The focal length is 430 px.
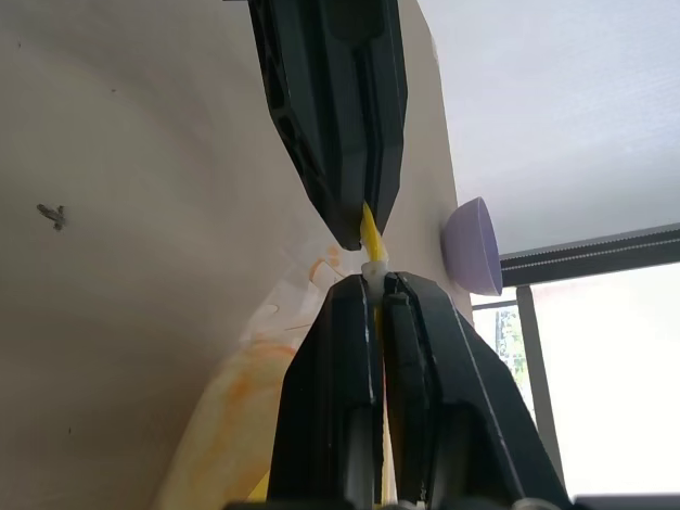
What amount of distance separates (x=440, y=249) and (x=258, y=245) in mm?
403

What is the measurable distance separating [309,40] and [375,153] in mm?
29

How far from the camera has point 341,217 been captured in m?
0.11

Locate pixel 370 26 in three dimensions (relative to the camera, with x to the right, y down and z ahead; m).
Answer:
(0.007, -0.052, 0.096)

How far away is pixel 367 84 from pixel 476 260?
455 millimetres

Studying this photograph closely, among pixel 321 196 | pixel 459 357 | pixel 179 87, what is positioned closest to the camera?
pixel 459 357

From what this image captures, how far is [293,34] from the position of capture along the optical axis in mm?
92

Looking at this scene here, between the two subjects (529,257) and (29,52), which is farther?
(529,257)

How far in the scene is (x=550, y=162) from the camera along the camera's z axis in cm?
87.4

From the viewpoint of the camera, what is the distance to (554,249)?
87.4 centimetres

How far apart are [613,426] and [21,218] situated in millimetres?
904

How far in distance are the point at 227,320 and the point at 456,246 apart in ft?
1.39

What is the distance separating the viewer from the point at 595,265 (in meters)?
0.85

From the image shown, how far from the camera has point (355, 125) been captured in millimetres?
98

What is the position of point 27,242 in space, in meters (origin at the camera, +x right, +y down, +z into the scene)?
(-0.084, -0.003, 0.113)

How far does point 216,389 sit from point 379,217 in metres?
0.09

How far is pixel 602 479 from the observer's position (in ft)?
2.36

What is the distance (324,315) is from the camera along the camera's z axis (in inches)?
2.98

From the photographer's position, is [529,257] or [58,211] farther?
[529,257]

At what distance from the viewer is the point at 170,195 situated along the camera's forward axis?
0.16 metres

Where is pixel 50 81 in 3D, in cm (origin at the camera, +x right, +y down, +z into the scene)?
(-8.7, -5.2, 12.6)

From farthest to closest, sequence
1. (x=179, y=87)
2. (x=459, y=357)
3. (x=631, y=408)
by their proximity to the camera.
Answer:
1. (x=631, y=408)
2. (x=179, y=87)
3. (x=459, y=357)

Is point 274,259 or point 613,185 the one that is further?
point 613,185
